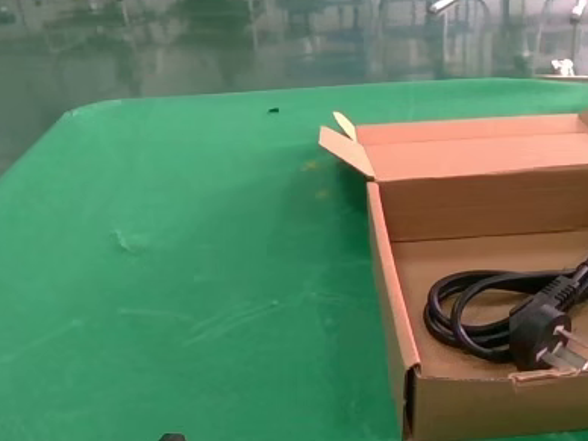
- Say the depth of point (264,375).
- That's 34.1 centimeters.
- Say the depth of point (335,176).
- That's 54.8 centimeters.
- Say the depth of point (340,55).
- That's 305.9 centimeters.
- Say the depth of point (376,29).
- That's 339.7 centimeters.
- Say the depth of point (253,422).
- That's 31.1 centimeters.
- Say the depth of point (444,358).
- That's 33.5 centimeters.
